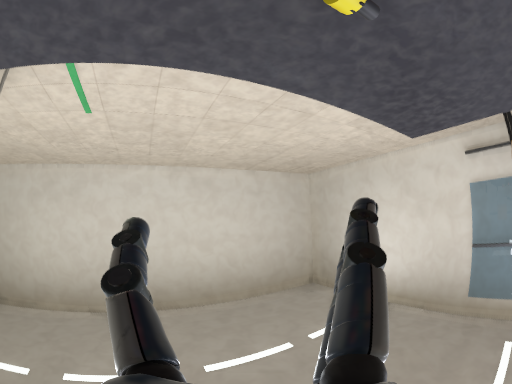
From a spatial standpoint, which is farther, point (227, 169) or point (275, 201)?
point (275, 201)

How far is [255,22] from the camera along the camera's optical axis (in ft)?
1.29

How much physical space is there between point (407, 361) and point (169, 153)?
16.658ft

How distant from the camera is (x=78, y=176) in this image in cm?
397.7

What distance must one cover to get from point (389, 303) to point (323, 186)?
11.635 feet

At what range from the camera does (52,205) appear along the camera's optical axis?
3.62 m

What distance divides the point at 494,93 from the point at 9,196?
697.0cm

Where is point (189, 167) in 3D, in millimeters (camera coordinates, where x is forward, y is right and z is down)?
(5203, -1548, -570)

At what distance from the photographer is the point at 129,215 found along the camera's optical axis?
4.45 meters

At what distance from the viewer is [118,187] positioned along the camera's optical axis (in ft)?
14.43

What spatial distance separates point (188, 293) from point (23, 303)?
422.2 cm

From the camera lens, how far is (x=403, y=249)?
3977 millimetres

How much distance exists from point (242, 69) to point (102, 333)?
4.63m

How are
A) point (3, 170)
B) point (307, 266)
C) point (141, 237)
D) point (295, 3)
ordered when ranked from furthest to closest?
point (307, 266) > point (3, 170) > point (295, 3) > point (141, 237)

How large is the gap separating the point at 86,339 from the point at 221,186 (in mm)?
4442

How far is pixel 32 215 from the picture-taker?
3337 millimetres

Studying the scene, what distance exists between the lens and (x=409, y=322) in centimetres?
301.7

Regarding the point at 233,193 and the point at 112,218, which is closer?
the point at 112,218

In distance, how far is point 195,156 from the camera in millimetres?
4349

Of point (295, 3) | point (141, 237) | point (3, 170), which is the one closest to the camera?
point (141, 237)

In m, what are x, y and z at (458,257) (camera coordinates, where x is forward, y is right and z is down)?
(2.872, 3.602, 1.165)

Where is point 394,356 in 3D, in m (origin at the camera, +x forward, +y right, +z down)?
(2.214, 1.917, 2.277)

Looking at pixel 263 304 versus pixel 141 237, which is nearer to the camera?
pixel 141 237
